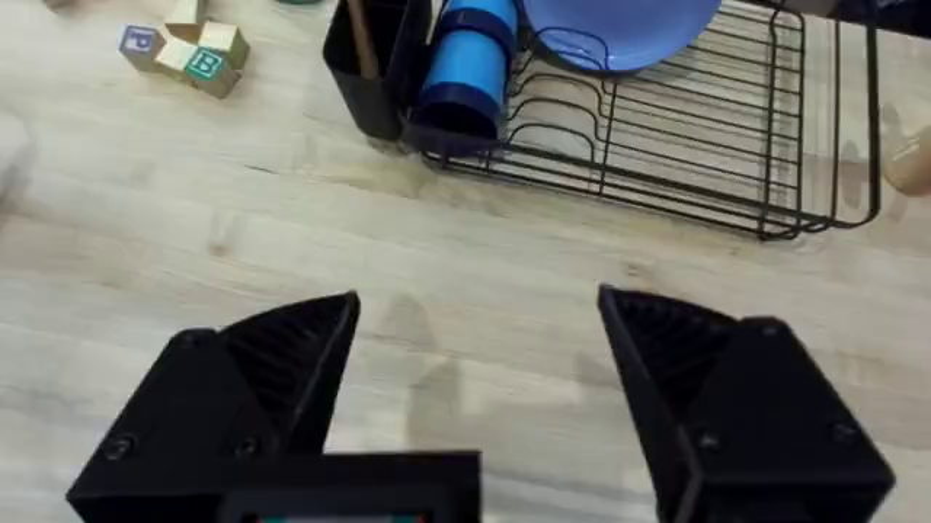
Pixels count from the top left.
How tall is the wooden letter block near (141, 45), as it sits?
3.1 cm
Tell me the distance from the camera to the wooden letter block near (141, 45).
49.8 cm
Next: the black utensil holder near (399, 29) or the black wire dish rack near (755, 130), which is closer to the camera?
the black utensil holder
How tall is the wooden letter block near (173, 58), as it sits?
3.0 cm
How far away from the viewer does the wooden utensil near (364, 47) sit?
42.1 cm
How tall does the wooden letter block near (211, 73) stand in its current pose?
3.1 cm
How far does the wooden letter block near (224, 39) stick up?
3.1 cm
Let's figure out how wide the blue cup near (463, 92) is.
6.5 cm
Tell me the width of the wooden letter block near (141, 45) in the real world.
3.5 cm
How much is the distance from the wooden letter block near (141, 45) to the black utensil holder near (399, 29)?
25.5 cm
